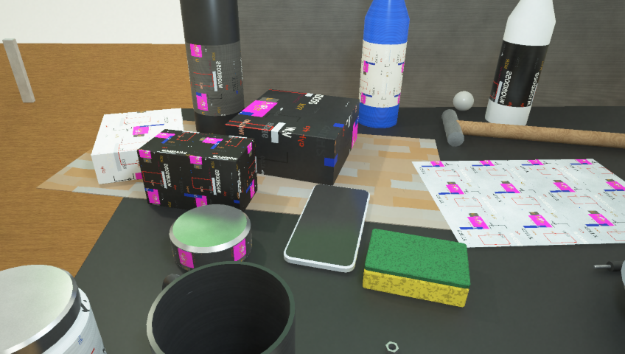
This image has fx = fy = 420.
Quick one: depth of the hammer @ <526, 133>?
It's about 72.0 centimeters away.
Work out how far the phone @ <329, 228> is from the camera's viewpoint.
That's 48.5 centimeters.
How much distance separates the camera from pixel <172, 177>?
Maybe 50.8 centimeters.
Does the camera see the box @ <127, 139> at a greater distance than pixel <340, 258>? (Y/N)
Y
